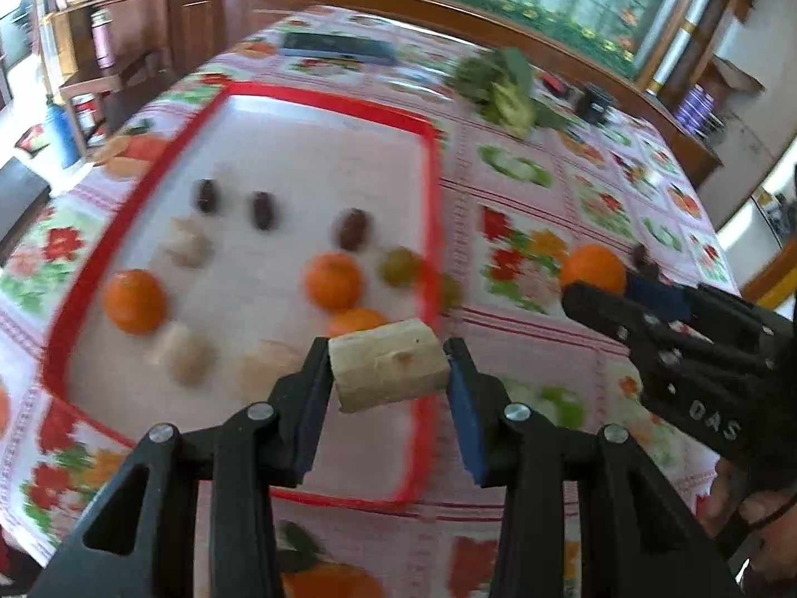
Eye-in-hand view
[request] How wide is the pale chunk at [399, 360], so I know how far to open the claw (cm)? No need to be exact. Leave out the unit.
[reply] 3
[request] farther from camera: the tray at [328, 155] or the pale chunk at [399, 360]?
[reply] tray
